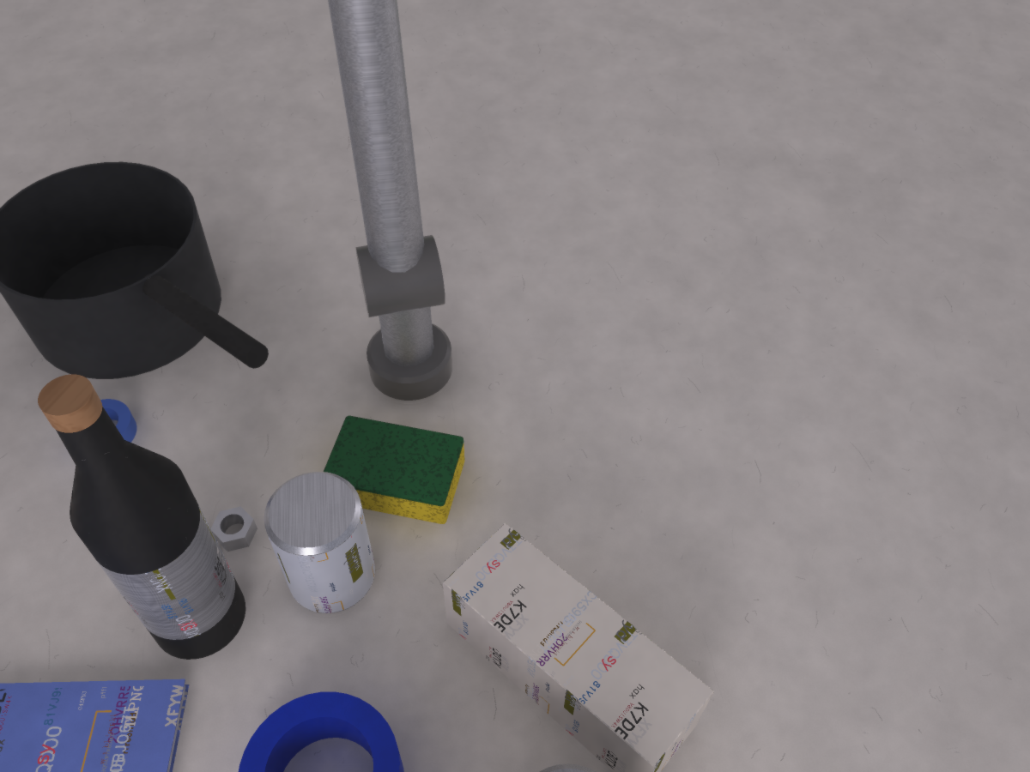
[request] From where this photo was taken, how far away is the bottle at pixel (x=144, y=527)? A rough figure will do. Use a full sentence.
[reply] The bottle at pixel (x=144, y=527) lies at roughly 59 cm from the camera.
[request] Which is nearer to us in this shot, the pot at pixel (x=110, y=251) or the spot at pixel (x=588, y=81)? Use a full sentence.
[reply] In the comparison between the pot at pixel (x=110, y=251) and the spot at pixel (x=588, y=81), the closer to the camera is the pot at pixel (x=110, y=251).
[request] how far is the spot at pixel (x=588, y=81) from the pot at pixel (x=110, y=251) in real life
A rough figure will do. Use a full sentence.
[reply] Measured in 3D, the distance from the pot at pixel (x=110, y=251) to the spot at pixel (x=588, y=81) is 65 cm.
